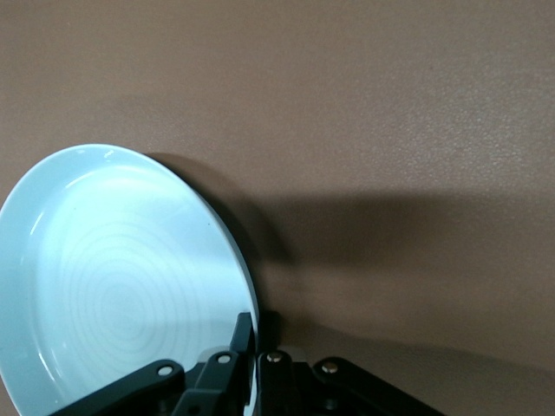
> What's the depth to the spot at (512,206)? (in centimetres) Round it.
Maybe 12 centimetres.
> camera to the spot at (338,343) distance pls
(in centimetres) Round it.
Roughly 15 centimetres.
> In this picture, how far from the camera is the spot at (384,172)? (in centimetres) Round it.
It's about 13 centimetres away.
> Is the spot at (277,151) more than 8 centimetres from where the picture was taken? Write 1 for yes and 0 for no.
1
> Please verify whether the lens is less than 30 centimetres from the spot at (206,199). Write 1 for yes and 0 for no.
1
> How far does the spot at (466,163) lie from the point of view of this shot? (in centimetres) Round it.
About 12 centimetres from the camera.
